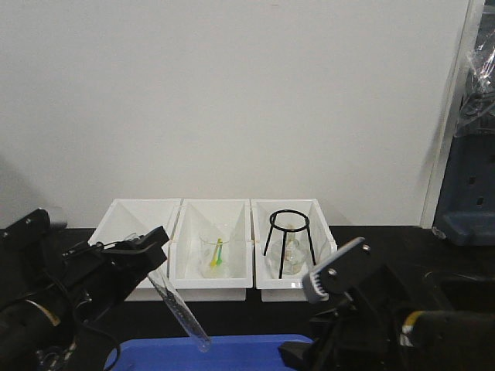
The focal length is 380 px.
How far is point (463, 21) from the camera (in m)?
0.782
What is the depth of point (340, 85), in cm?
84.5
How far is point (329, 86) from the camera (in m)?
0.846
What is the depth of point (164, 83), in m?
0.834
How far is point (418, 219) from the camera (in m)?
0.996
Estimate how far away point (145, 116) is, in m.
0.861
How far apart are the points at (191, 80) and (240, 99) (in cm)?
11.4
